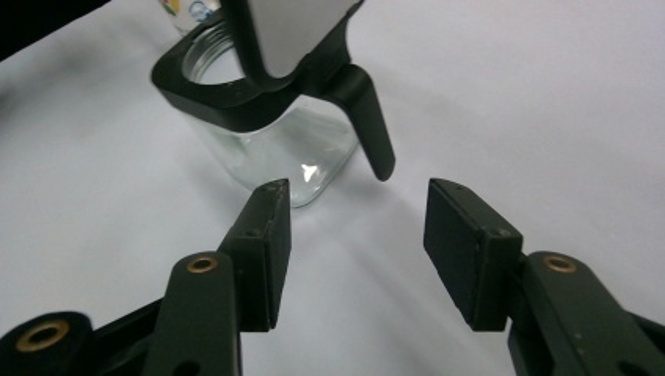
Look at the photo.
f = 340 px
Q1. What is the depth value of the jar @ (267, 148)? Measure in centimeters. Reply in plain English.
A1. The distance between the lens and the jar @ (267, 148) is 22.7 centimeters.

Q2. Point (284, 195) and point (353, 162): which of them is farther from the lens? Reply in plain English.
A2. Between point (284, 195) and point (353, 162), the object deeper in the scene is point (353, 162).

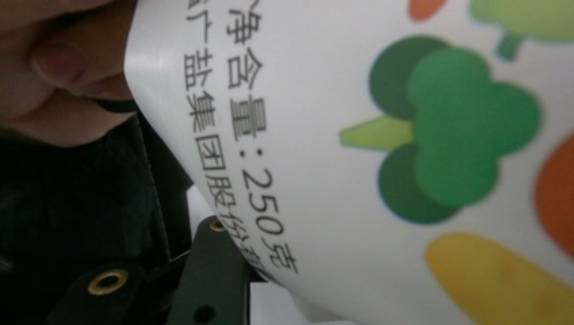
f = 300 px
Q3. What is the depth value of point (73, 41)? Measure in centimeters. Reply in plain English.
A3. The distance between the lens and point (73, 41) is 7.9 centimeters.

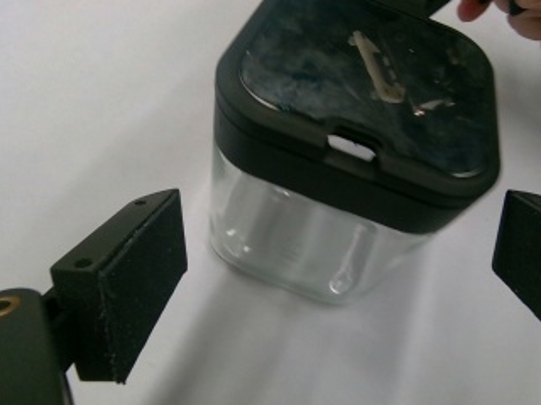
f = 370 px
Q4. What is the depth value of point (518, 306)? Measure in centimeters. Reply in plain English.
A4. The distance between the lens and point (518, 306) is 16.3 centimeters.

